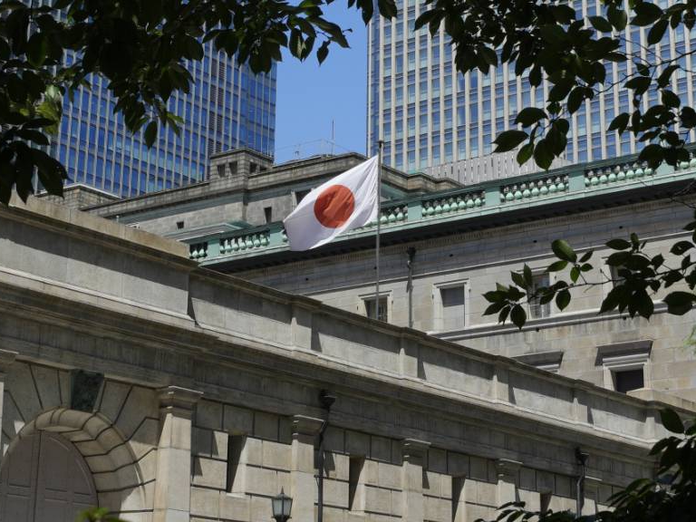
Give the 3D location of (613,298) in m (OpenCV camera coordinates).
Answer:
(2.16, 0.31, 11.40)

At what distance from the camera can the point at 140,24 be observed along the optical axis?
12237 millimetres

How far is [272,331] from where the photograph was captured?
92.8ft

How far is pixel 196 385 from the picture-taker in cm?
2596

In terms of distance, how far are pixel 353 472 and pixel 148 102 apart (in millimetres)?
16530

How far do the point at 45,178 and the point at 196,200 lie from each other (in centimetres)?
5673

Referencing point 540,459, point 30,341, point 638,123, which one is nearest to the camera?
point 638,123

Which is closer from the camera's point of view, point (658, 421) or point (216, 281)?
point (216, 281)

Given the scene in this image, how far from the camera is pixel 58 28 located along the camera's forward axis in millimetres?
11698

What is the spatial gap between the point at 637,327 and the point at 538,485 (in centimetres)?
1111

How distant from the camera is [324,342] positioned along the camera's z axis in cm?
2961

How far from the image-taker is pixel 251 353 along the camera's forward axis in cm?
2711

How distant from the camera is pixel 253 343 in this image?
90.3 ft

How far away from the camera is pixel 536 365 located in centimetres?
4646

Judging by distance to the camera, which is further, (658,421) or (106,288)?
(658,421)

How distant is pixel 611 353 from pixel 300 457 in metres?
19.5

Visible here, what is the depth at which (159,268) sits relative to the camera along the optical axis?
1014 inches

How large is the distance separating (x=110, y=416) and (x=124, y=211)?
46.7 meters

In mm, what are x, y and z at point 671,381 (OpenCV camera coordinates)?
(10148, 3790, 43924)

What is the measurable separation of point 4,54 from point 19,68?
22 cm

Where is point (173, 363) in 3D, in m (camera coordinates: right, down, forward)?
(-3.18, 1.87, 25.54)

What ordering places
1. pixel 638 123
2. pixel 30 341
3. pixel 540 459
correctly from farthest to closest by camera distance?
pixel 540 459, pixel 30 341, pixel 638 123

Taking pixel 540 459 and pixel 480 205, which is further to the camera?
pixel 480 205
